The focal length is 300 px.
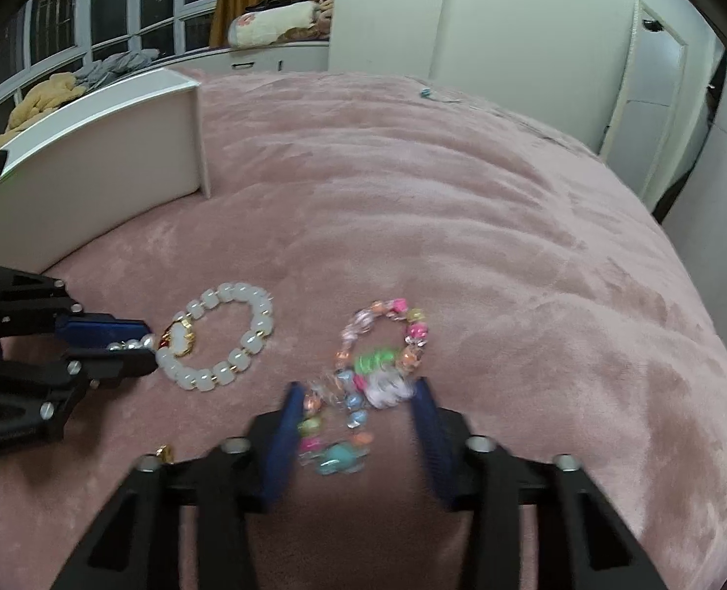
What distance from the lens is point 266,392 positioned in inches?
4.66

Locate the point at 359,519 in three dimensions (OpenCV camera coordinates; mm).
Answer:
(-1, 80, 86)

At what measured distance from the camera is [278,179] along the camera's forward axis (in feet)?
0.726

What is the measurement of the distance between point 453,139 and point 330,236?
215mm

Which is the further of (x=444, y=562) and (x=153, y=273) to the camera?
(x=153, y=273)

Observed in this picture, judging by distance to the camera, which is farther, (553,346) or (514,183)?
(514,183)

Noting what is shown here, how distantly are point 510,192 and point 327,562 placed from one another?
11.12 inches

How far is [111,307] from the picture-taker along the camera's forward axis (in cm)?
13.3

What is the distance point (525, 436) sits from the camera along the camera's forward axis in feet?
0.334

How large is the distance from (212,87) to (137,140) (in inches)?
16.13

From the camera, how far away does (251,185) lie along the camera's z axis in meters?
0.215

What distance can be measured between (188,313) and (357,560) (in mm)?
142

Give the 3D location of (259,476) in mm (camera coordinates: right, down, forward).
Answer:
(-27, 47, 65)

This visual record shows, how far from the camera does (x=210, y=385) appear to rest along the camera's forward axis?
11.9 cm

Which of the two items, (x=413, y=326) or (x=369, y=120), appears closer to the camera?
(x=413, y=326)

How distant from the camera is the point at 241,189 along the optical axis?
0.213 metres

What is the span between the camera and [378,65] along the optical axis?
0.893m

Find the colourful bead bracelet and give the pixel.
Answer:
(379, 357)
